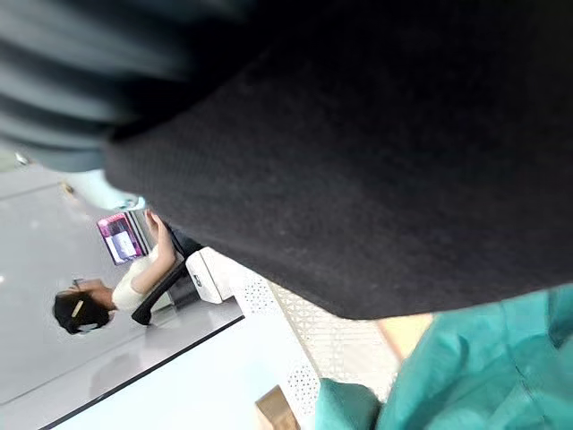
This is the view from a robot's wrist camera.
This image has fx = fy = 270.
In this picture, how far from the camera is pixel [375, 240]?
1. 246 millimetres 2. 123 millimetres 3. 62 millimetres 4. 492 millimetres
3. 62 millimetres
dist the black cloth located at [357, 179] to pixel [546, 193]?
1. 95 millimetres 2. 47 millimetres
2. 47 millimetres
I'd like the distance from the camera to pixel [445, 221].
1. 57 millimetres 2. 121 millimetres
1. 57 millimetres
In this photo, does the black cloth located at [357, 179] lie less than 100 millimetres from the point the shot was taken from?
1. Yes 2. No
1. Yes
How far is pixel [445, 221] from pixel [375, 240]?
14 millimetres
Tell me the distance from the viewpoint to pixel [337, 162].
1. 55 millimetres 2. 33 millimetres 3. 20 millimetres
1. 55 millimetres
